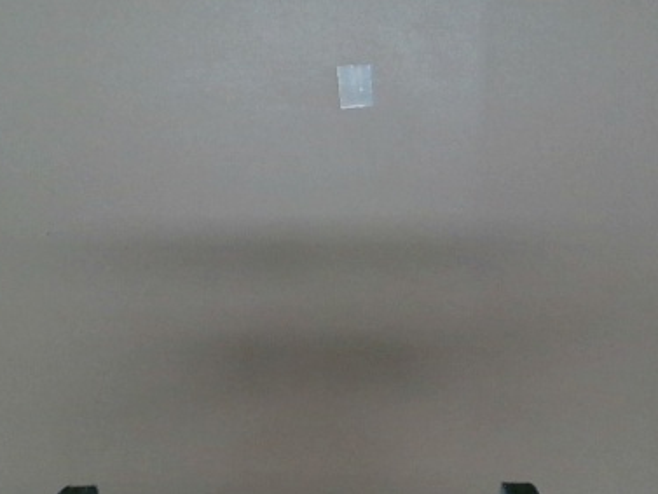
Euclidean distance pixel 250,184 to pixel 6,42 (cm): 20
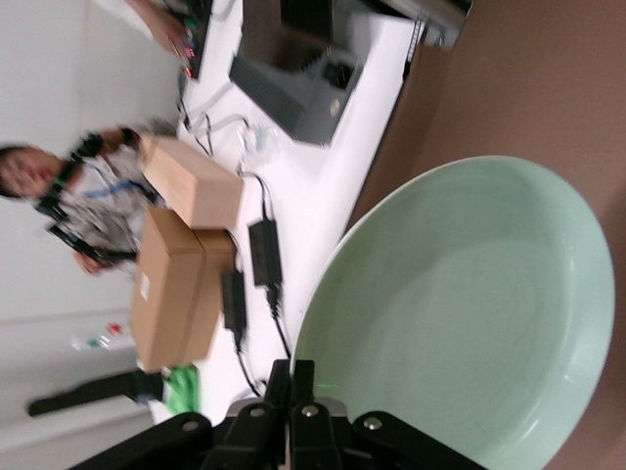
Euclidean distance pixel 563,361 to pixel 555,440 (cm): 4
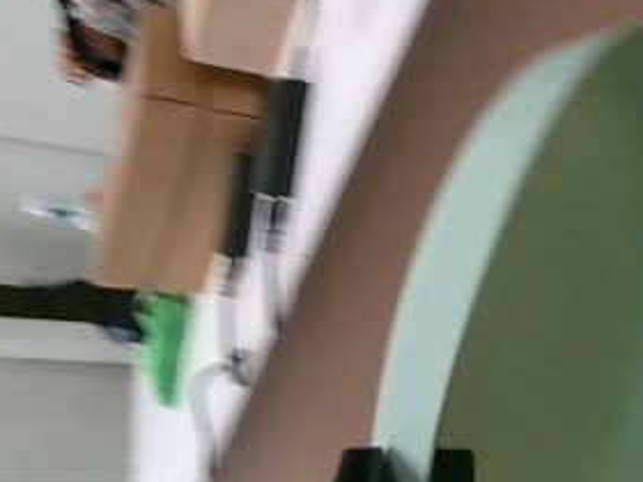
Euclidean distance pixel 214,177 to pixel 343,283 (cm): 35
